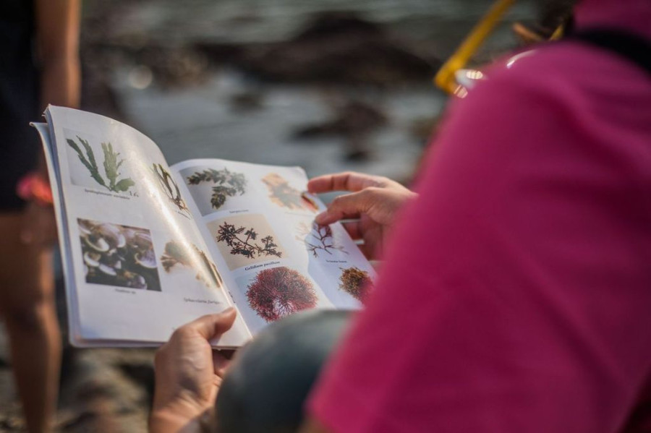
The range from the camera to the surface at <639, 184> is 49.8 centimeters.
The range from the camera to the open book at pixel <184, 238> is 80.8 centimeters.
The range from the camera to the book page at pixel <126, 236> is 76.7 centimeters.
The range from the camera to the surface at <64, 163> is 77.6 centimeters.
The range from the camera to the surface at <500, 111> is 50.7 centimeters.
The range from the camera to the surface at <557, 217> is 50.3 centimeters.
